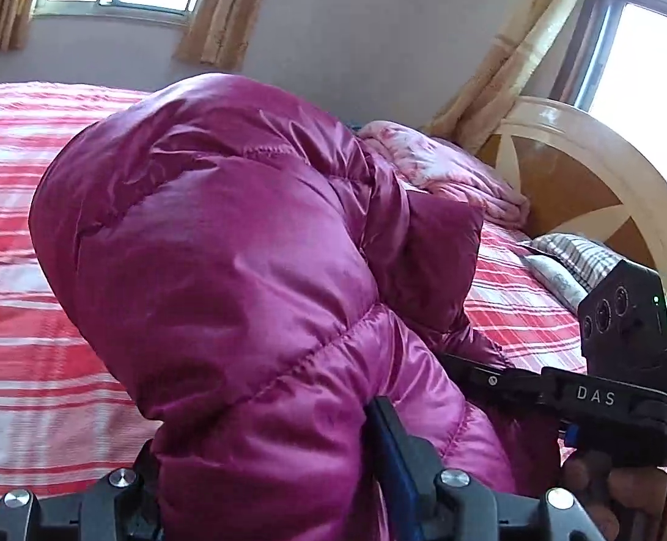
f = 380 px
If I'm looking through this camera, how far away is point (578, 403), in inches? 5.2in
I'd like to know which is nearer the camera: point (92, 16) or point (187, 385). point (187, 385)
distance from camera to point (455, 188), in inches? 45.8in
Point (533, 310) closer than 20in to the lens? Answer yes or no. no
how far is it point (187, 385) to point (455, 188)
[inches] 47.4in
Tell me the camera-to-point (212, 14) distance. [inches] 64.4in
